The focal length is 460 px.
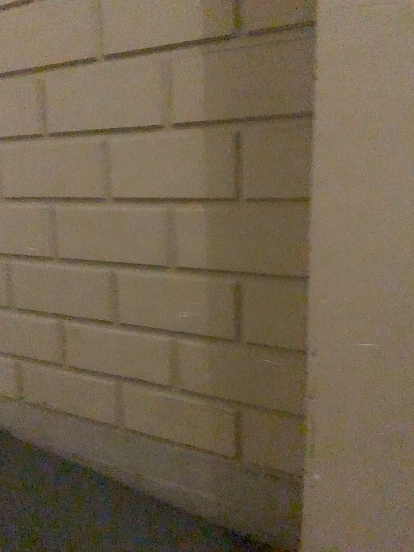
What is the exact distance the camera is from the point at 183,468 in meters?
2.09

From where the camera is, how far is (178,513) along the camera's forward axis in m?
2.05

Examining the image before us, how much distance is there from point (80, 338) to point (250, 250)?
1020 millimetres

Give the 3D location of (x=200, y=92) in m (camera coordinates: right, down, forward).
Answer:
(-0.02, -0.67, 1.72)

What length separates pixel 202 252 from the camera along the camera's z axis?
184 cm

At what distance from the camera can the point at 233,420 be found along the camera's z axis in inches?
75.7

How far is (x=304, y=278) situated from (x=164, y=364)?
762 mm

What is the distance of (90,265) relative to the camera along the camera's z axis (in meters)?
2.13

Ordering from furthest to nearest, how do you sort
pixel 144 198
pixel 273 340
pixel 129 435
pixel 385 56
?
pixel 129 435 → pixel 144 198 → pixel 273 340 → pixel 385 56

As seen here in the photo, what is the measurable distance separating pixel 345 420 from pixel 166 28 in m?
1.52

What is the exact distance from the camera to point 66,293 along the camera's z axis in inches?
87.8

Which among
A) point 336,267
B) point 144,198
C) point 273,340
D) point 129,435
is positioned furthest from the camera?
point 129,435

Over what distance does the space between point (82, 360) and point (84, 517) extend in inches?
27.2

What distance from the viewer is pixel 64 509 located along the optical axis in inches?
79.1

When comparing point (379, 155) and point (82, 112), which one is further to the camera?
point (82, 112)

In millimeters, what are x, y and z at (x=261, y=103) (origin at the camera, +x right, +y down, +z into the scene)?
(194, -590, 1623)

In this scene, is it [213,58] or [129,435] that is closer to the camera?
[213,58]

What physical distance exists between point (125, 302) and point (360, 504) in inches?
48.0

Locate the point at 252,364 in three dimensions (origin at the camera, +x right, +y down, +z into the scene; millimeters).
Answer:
(184, 377, 1828)

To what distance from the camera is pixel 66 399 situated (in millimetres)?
2367

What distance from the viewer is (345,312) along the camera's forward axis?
1.29 meters

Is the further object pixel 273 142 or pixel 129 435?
pixel 129 435

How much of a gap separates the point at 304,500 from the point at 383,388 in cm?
50
